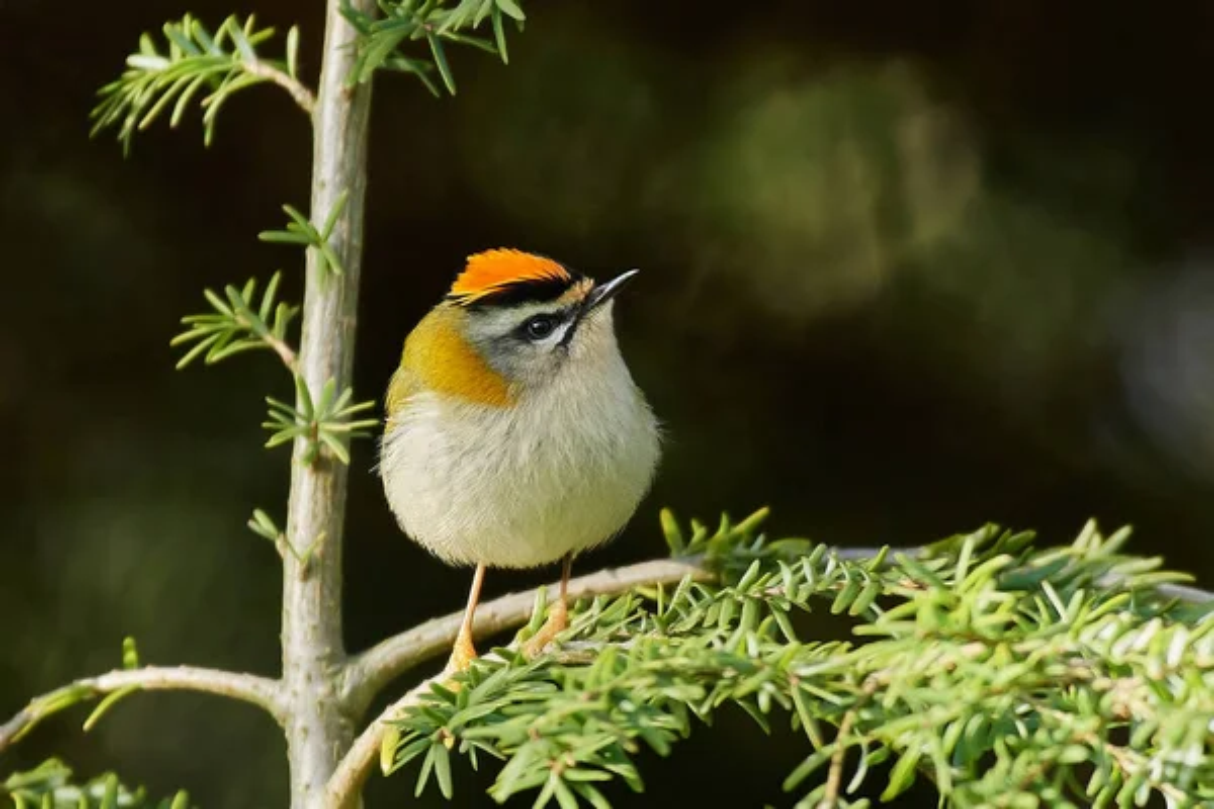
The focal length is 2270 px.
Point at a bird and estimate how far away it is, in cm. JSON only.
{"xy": [516, 425], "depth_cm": 39.2}
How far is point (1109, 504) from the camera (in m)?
0.486
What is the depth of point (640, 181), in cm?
48.0
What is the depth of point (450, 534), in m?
0.387
